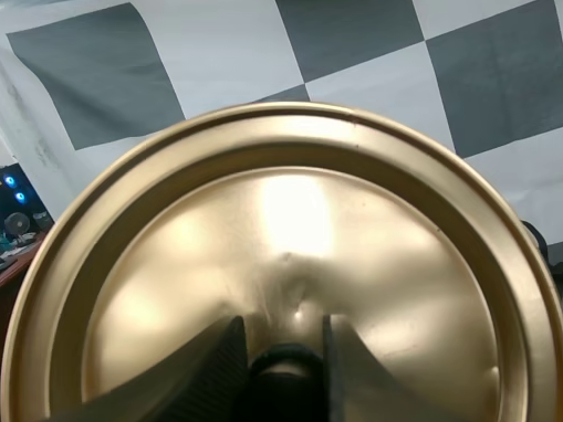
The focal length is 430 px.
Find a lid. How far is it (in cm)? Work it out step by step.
Location: (282, 214)
Edge pixels: (40, 252), (558, 310)
Span in pixels = √((558 - 40)² + (310 - 252)²) = 521 px
True span ≈ 17.1 cm
Distance = focal length × true span / span in pixels = 430 × 17.1 / 521 = 14.1 cm
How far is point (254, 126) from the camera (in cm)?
15.0
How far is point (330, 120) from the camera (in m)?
0.149
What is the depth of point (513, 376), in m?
0.142
